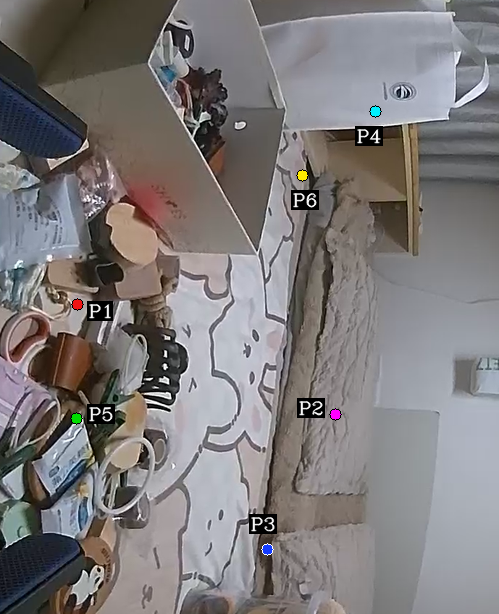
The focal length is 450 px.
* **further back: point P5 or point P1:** point P1
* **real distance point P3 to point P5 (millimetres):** 773
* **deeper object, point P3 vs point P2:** point P2
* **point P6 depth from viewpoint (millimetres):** 1077
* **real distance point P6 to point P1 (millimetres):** 816
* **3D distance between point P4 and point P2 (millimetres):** 708
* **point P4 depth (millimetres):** 716
